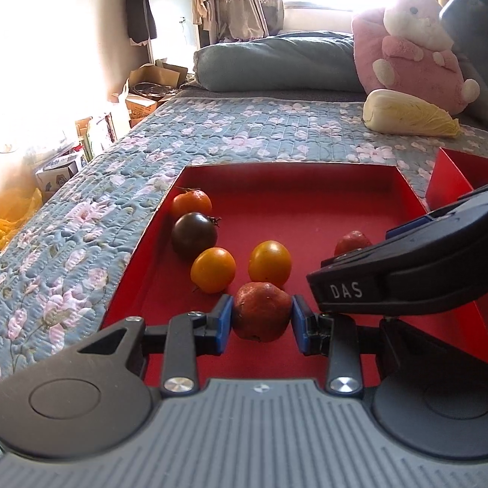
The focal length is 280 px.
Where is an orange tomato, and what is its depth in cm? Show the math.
Position in the image: (269, 265)
Opposite edges: (250, 257), (291, 267)
Size in the image = √((291 - 250)² + (267 - 257)²) = 42 px
Real size ≈ 3.0 cm
Depth = focal length · real size / size in the image = 280 · 3.0 / 42 = 20.0 cm
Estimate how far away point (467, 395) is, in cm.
4.6
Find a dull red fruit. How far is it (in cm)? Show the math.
Position in the image: (261, 307)
Opposite edges: (258, 341), (265, 282)
Size in the image = √((265 - 258)² + (341 - 282)²) = 59 px
Real size ≈ 3.1 cm
Depth = focal length · real size / size in the image = 280 · 3.1 / 59 = 14.7 cm
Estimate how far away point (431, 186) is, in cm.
27.3
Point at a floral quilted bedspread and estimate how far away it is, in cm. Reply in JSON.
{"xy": [46, 294], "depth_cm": 19.5}
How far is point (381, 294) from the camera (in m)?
0.08
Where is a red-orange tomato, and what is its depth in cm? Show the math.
Position in the image: (194, 200)
Opposite edges: (171, 206), (210, 201)
Size in the image = √((210 - 171)² + (206 - 201)²) = 39 px
Real size ≈ 3.7 cm
Depth = focal length · real size / size in the image = 280 · 3.7 / 39 = 26.6 cm
